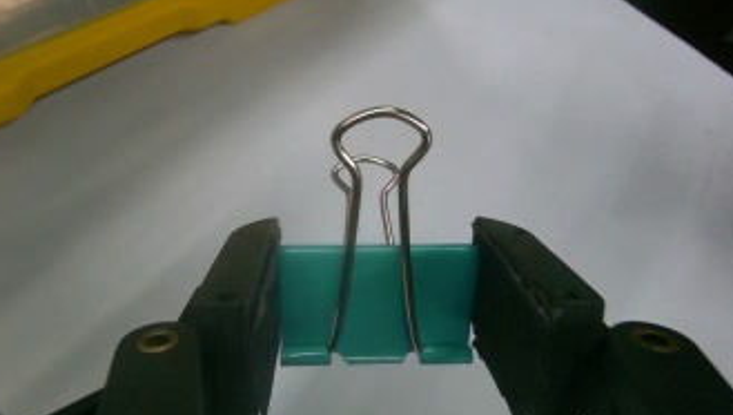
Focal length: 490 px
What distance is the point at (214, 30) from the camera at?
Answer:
10.0 inches
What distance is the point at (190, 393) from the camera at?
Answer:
2.2 inches
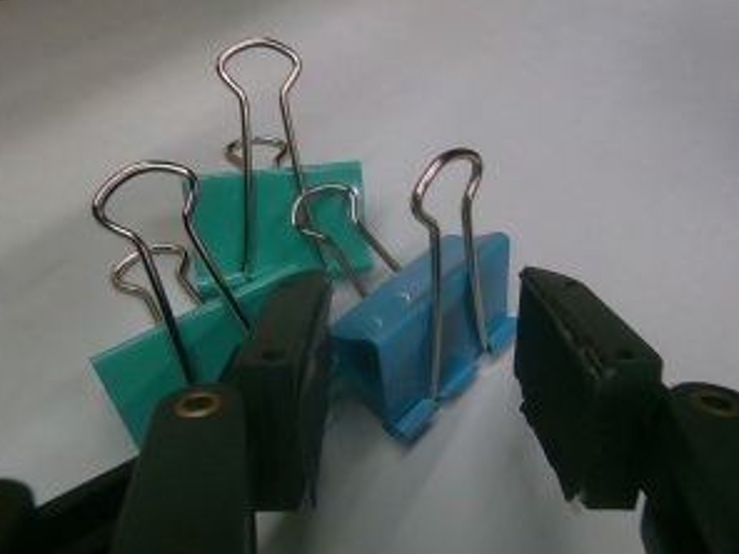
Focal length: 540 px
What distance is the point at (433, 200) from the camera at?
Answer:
6.2 inches
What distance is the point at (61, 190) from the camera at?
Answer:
5.6 inches
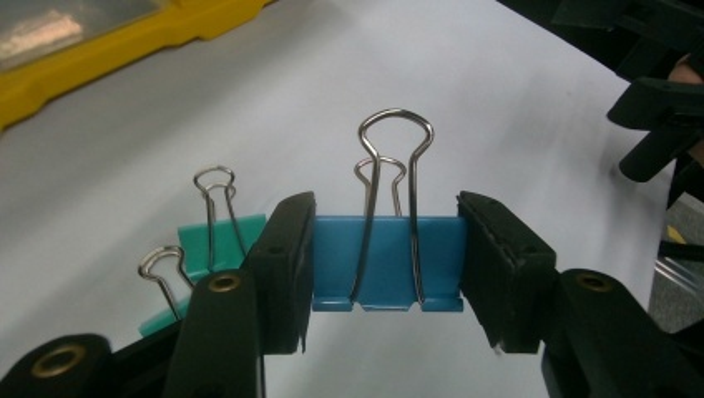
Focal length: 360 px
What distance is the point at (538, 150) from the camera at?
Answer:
11.3 inches
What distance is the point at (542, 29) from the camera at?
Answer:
15.1 inches
